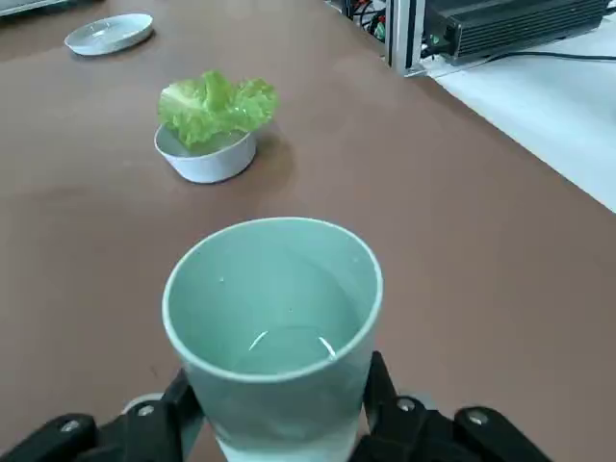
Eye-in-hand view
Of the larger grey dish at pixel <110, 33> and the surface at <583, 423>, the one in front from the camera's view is the surface at <583, 423>.
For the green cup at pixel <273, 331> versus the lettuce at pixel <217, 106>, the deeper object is the lettuce.
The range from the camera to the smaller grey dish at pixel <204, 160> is 0.393 m.
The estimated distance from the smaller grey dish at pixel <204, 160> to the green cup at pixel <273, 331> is 0.276 m.
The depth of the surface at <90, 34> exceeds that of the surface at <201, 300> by 0.687 m.
